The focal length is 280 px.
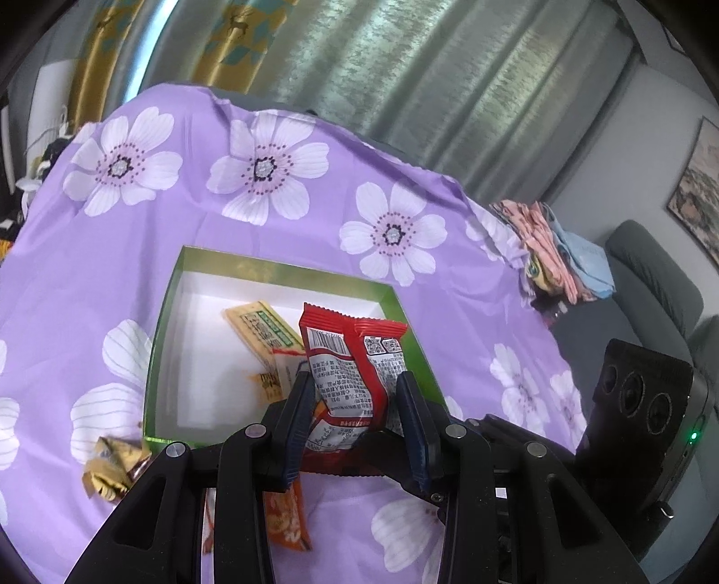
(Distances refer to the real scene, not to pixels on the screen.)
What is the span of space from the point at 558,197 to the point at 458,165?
70.2 centimetres

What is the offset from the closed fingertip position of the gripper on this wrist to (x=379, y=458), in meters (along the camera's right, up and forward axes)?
(0.009, -0.025, -0.033)

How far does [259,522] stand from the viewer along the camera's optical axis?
4.6 cm

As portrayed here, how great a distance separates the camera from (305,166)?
0.457 metres

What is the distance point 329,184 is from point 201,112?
29.1 centimetres

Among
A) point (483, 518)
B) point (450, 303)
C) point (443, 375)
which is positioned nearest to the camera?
point (483, 518)

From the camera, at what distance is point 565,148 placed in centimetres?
92.5

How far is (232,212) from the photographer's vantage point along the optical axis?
0.455 m

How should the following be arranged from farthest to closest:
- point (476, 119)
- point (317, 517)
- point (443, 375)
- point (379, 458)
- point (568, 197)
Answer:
1. point (568, 197)
2. point (476, 119)
3. point (443, 375)
4. point (317, 517)
5. point (379, 458)

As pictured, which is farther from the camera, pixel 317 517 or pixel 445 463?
pixel 317 517

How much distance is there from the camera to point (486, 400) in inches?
15.81

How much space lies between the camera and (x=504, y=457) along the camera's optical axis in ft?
0.216

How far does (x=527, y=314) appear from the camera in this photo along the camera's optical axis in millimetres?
747

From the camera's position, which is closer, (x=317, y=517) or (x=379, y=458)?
(x=379, y=458)

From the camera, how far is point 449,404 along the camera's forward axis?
359 mm

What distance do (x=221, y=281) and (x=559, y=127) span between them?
1511 mm

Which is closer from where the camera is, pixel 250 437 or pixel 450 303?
pixel 250 437

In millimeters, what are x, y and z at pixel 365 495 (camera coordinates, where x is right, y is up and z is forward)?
(8, -181, 222)

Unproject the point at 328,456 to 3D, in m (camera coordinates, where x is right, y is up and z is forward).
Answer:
(-0.012, -0.064, 0.106)

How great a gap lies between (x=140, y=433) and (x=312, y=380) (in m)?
0.186

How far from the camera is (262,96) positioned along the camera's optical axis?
2.147ft

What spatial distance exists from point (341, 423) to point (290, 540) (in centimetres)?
14.5

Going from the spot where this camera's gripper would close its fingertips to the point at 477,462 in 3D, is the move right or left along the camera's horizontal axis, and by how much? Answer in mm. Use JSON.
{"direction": "right", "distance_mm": 33}

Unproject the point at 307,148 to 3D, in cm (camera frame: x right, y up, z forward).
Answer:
(-9.1, 29.2, 44.6)

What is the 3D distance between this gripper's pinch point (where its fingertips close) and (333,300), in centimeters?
23.6

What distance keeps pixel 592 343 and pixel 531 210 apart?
461 millimetres

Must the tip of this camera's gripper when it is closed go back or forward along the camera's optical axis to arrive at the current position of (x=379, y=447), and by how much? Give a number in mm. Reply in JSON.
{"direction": "back", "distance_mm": 32}
